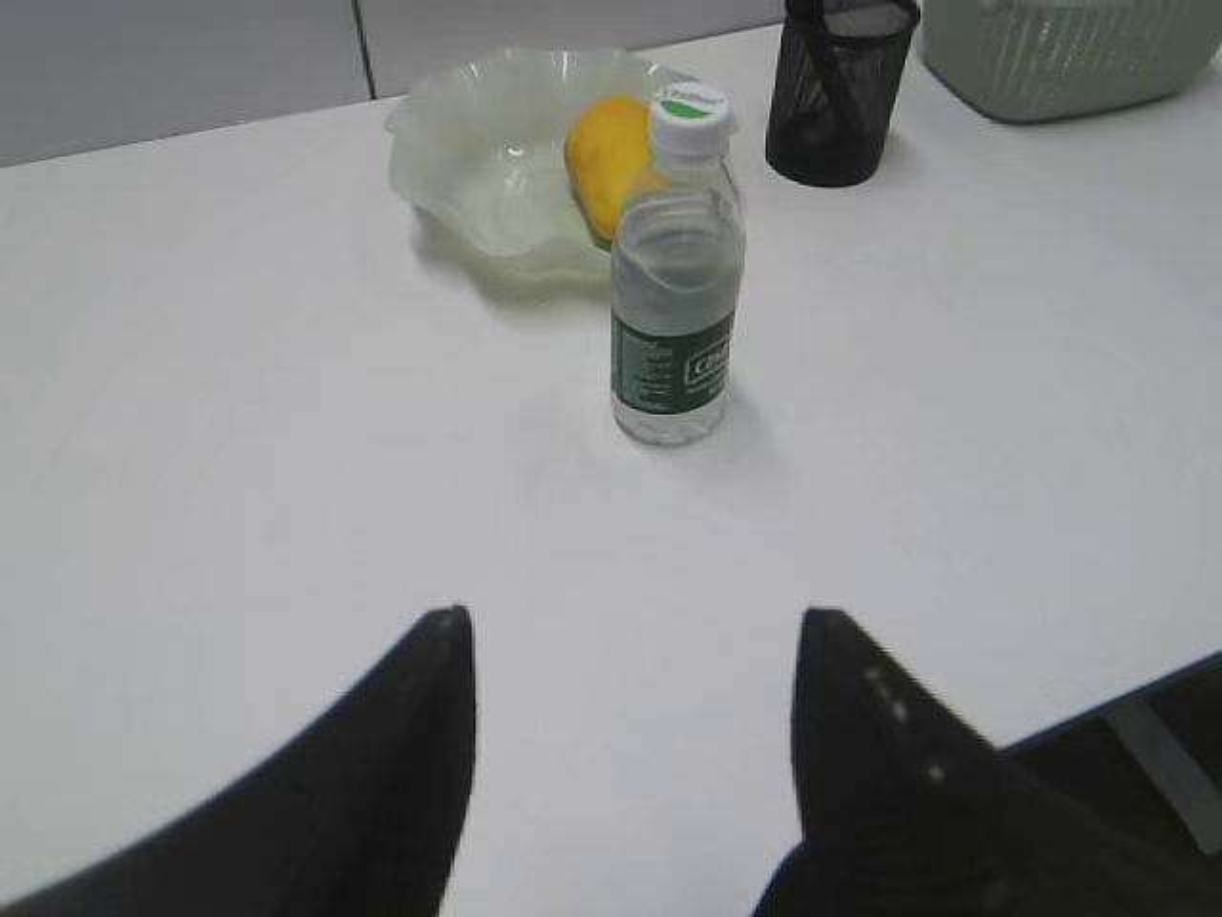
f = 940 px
Starting at the camera, which would the arm touch after the shorter straight move, the yellow mango or the bottle at <680, 239>?
the bottle
If depth keying removed only the more distant of the yellow mango and the bottle at <680, 239>, would the bottle at <680, 239> disappear from the picture?
no
